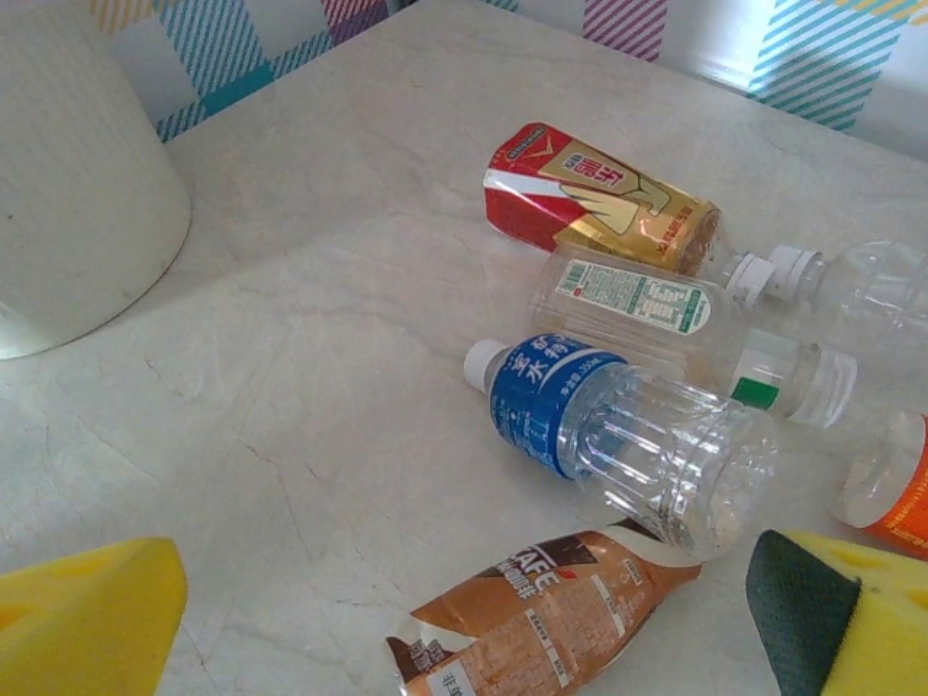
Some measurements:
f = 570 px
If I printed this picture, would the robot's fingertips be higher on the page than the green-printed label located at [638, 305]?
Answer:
No.
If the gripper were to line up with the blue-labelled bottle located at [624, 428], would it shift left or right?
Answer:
Right.
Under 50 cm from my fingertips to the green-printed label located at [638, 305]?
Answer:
Yes.
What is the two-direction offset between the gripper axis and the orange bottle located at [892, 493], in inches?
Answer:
6.9 in right; 3.2 in down.
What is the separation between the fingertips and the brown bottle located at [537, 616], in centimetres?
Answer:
Approximately 14.3 cm.
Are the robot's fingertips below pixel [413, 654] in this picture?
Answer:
No.
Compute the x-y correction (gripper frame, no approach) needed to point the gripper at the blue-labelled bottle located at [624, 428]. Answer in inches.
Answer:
2.7 in right; 2.4 in down.
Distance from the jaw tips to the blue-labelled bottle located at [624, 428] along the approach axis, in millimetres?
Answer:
Approximately 131 mm.
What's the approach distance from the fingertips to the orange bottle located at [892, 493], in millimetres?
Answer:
Approximately 113 mm.
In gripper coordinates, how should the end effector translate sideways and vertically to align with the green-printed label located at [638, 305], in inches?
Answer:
3.6 in right; 1.4 in down.
